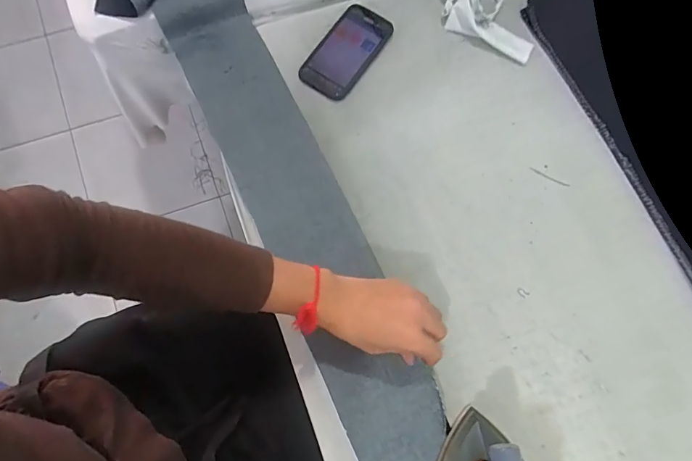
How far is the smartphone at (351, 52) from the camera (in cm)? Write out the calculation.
Opposite edges: (376, 13), (316, 91)
True size parallel to the image plane ≈ 13.9 cm
Size in pixels = √((376 - 316)² + (91 - 13)²) = 98 px
Focal length ≈ 430 px
Depth = focal length · true size / size in pixels = 430 · 13.9 / 98 = 61.0 cm
